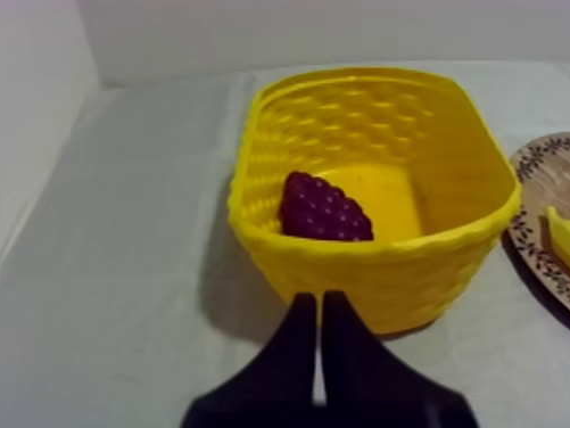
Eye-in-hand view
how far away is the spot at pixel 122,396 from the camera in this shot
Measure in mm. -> 297 millimetres
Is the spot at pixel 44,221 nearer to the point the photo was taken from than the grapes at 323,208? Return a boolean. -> False
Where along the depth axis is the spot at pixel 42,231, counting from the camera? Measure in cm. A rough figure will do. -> 45 centimetres
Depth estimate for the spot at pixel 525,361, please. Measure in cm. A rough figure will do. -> 28 centimetres
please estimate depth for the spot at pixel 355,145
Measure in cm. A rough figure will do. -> 45 centimetres
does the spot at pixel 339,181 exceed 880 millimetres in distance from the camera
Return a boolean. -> False
